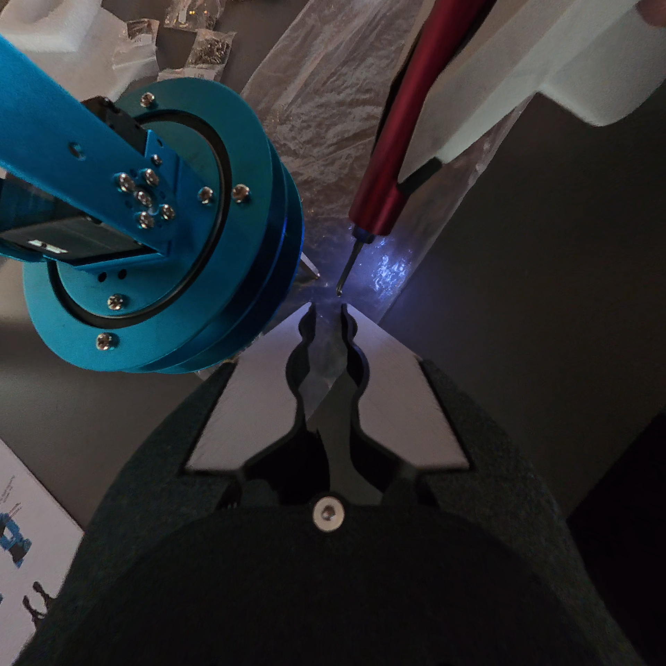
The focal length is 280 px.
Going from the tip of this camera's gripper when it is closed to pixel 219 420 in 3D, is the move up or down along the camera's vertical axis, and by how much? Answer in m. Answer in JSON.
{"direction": "down", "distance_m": 0.038}

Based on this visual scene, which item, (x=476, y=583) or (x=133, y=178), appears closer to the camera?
(x=476, y=583)

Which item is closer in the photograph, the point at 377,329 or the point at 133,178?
the point at 133,178

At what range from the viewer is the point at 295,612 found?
0.041 meters

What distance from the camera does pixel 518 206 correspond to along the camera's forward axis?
14.0cm

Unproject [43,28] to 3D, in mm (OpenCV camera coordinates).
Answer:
(-276, -290, 266)

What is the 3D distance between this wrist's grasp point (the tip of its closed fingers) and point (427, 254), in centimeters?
5.7

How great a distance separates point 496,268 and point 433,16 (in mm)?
98

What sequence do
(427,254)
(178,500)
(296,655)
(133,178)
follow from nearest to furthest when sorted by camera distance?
(296,655), (178,500), (133,178), (427,254)

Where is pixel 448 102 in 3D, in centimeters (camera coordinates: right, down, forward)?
(3.2, -6.4, 7.8)

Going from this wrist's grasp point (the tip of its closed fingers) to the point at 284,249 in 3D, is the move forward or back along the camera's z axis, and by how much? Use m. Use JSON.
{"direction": "back", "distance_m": 0.043}

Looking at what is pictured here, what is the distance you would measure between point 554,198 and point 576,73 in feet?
0.243

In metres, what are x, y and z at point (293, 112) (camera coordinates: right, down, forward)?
(-0.027, -0.149, 0.189)

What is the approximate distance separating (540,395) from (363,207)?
11.3 cm

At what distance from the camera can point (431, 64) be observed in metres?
0.082

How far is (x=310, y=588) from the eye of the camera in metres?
0.043

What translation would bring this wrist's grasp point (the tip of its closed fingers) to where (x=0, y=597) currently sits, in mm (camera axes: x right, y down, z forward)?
(-224, 193, 36)

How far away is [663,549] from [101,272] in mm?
236

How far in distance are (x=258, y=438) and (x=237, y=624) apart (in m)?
0.034

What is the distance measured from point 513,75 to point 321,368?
0.130 metres

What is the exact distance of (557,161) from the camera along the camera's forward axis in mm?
139

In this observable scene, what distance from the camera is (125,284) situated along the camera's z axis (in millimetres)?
103

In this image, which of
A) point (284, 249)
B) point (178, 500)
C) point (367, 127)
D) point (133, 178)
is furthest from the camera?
point (367, 127)

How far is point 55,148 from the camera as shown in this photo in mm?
62

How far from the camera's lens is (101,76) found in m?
0.254

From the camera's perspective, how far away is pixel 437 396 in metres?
0.082

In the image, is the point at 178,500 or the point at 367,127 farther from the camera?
the point at 367,127
